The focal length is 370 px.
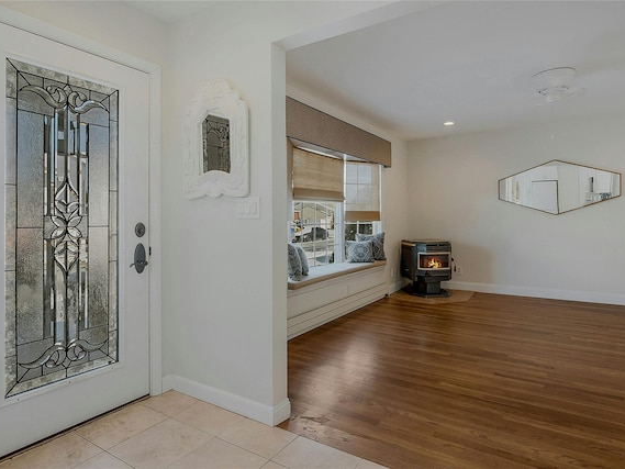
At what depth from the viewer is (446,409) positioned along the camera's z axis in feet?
7.72

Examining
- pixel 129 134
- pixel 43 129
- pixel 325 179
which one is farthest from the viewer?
pixel 325 179

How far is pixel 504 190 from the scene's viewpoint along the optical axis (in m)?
5.78

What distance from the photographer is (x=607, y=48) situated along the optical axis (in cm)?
301

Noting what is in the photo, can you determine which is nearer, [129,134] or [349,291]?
[129,134]

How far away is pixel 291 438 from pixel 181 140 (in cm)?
202

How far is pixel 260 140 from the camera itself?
7.28ft

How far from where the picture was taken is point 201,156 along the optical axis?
2.49 m

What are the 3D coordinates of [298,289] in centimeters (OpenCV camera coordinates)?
(-15, 57, 386)

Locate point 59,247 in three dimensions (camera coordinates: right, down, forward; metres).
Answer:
(-1.43, 0.08, 2.14)

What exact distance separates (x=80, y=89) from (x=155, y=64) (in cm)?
54

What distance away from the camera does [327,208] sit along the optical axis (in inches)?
204

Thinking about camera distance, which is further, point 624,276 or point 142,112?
point 624,276

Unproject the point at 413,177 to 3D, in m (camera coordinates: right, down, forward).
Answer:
(1.82, -1.03, 6.60)

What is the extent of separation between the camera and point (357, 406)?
241 centimetres

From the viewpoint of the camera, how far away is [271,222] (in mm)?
2174

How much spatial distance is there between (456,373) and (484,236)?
3700mm

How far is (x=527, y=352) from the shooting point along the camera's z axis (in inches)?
132

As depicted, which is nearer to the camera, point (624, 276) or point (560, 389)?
point (560, 389)

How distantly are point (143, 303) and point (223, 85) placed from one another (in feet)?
5.05

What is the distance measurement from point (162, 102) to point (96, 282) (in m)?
1.29

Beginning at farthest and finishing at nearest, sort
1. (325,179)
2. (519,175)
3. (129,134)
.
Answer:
(519,175) → (325,179) → (129,134)

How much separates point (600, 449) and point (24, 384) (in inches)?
121
